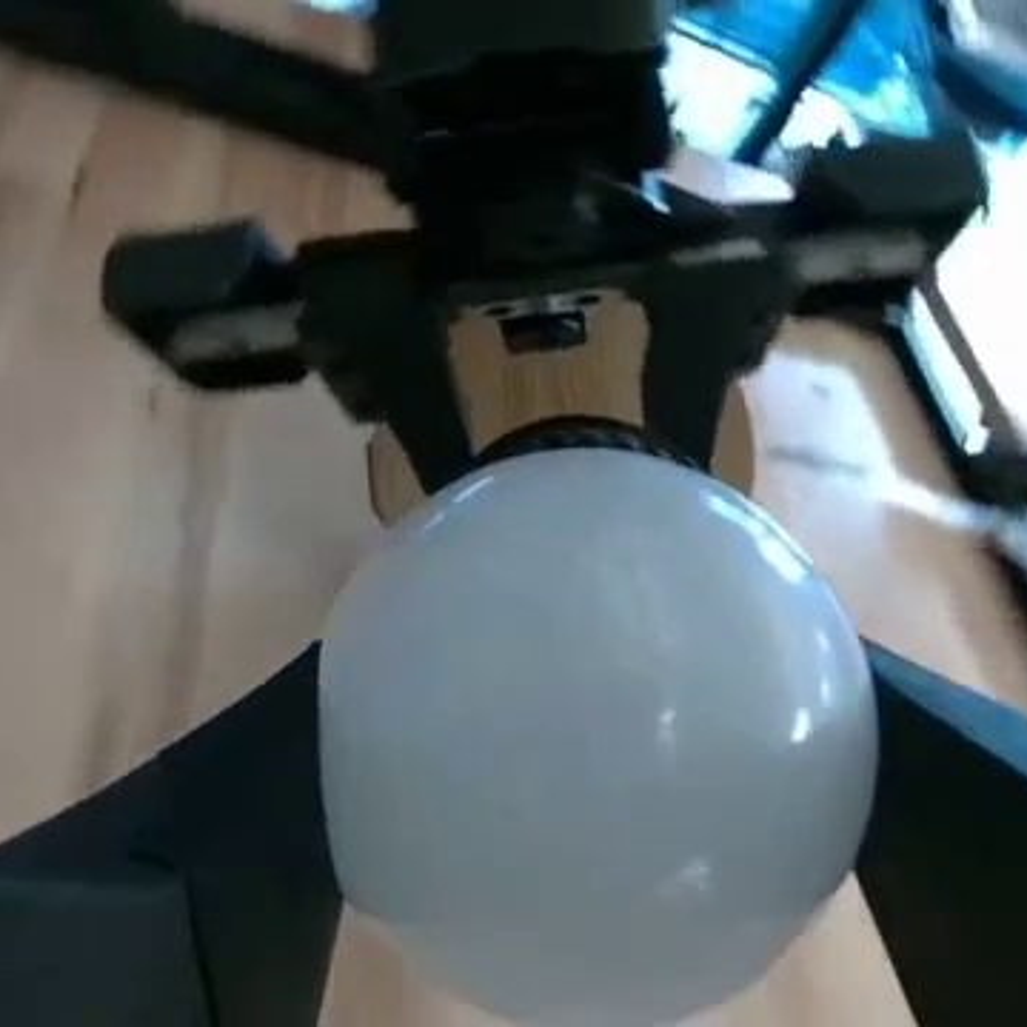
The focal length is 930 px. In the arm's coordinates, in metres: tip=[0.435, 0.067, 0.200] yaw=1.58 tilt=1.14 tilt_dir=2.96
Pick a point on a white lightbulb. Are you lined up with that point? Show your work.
White lightbulb: pixel (597, 711)
Spot straight below the gripper: (600, 672)
Gap right in the image ≈ -0.010 m
Gap up in the image ≈ -0.018 m
Image right, in the arm's axes = (cos(yaw), sin(yaw)) = (cos(1.58), sin(1.58)) = (-0.009, 1.000)
Image up, in the arm's axes = (-sin(yaw), cos(yaw)) = (-1.000, -0.009)
Move = gap right * image right + gap up * image up = -0.010 * (-0.009, 1.000) + (-0.018) * (-1.000, -0.009) = (0.018, -0.010) m
New position = tip + move = (0.435, 0.067) + (0.018, -0.010) = (0.453, 0.057) m
Length of the move = sqrt(0.018^2 + (-0.010)^2) = 0.021 m
Lined up (within 0.02 m)? 0.021 >= 0.02, so no
